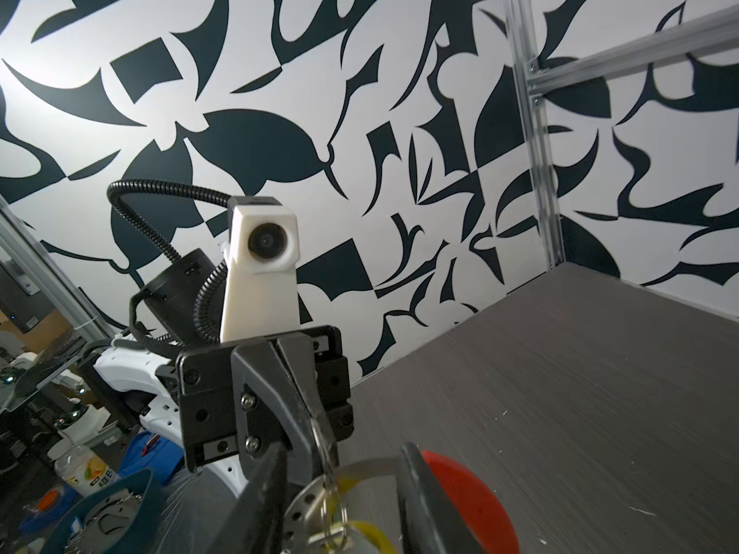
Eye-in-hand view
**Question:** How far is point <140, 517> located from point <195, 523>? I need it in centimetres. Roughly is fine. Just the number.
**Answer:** 11

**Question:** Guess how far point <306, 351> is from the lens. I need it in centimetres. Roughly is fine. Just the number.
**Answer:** 17

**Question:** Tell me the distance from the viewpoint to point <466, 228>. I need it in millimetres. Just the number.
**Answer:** 787

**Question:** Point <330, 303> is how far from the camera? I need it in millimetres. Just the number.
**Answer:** 736

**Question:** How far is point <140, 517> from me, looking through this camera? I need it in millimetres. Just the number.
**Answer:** 568

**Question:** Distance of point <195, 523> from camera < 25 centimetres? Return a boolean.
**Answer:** false

